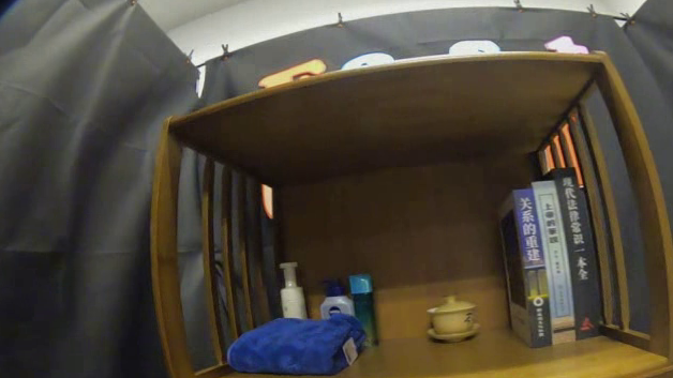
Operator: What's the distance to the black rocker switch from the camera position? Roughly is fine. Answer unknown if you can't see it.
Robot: unknown
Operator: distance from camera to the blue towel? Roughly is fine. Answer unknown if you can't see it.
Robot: 41 centimetres.
